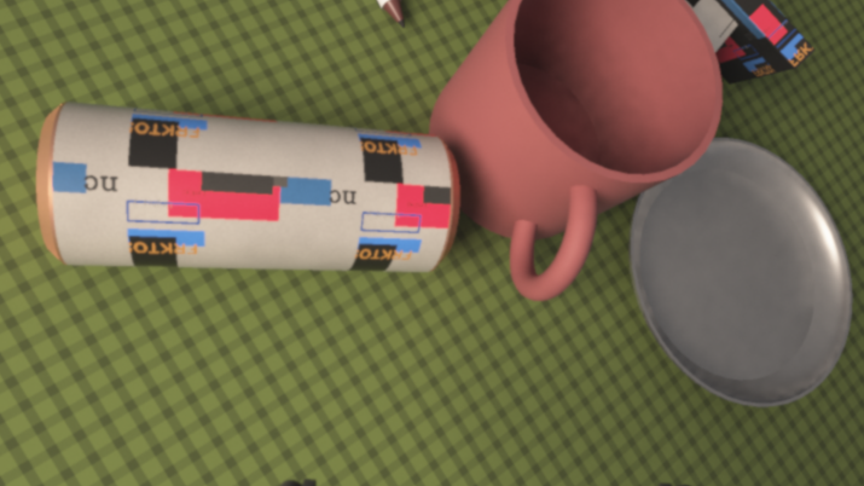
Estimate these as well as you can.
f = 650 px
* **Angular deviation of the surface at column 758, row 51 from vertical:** 31 degrees
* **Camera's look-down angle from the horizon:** 66 degrees
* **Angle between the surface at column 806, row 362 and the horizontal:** 35 degrees
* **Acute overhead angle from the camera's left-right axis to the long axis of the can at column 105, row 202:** 3 degrees
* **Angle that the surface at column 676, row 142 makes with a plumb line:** 0 degrees
